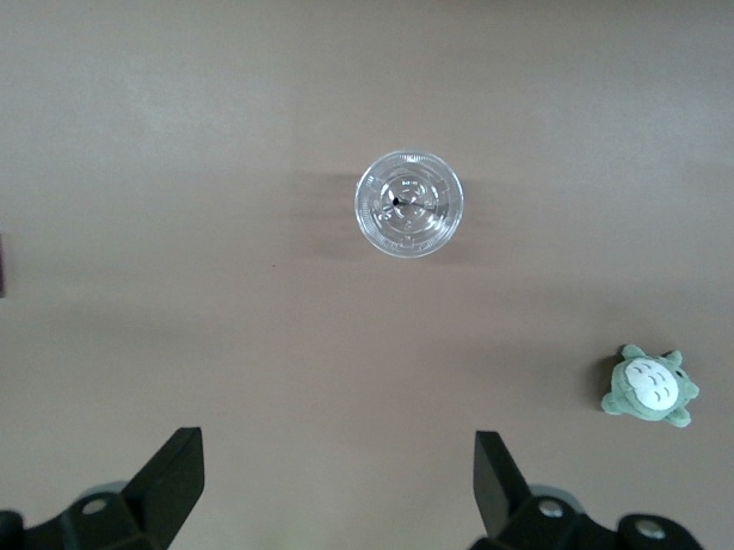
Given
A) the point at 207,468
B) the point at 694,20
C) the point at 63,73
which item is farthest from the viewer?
the point at 207,468

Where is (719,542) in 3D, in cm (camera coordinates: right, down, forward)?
(49.5, 37.6, 63.8)

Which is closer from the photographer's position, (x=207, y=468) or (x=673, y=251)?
(x=673, y=251)

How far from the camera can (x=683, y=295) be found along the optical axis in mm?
570

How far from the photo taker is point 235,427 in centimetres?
62.3

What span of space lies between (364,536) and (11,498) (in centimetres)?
50.2

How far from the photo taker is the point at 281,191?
56.1 cm

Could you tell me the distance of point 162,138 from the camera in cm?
55.4

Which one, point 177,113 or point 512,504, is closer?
point 512,504

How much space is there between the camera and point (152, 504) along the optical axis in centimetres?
11.7

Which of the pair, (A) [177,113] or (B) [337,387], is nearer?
(A) [177,113]

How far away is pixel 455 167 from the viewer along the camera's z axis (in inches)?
21.64

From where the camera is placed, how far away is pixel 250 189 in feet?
1.84

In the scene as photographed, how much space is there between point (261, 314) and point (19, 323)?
0.32m

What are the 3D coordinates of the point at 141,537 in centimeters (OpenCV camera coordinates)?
(-4.7, 5.5, 9.7)

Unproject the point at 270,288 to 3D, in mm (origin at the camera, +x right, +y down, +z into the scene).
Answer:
(-122, 16, 585)

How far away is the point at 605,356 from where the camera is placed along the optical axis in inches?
23.17

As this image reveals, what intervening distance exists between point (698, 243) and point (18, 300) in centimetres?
86.4

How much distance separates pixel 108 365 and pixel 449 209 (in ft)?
1.62

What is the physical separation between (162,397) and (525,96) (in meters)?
0.60

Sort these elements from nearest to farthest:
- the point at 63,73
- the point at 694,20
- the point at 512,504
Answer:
1. the point at 512,504
2. the point at 694,20
3. the point at 63,73

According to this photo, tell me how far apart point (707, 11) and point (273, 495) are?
2.632 feet

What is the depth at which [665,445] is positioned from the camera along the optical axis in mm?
611
